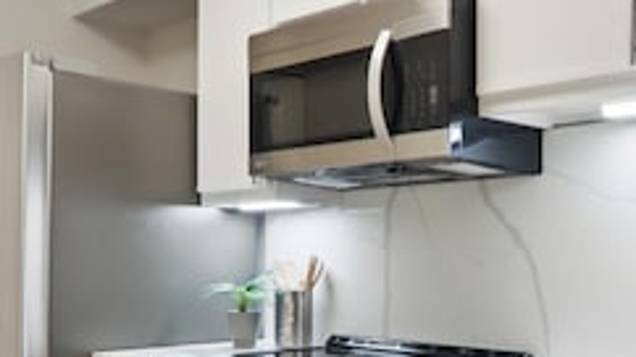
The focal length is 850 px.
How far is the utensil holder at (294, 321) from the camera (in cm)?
276.8
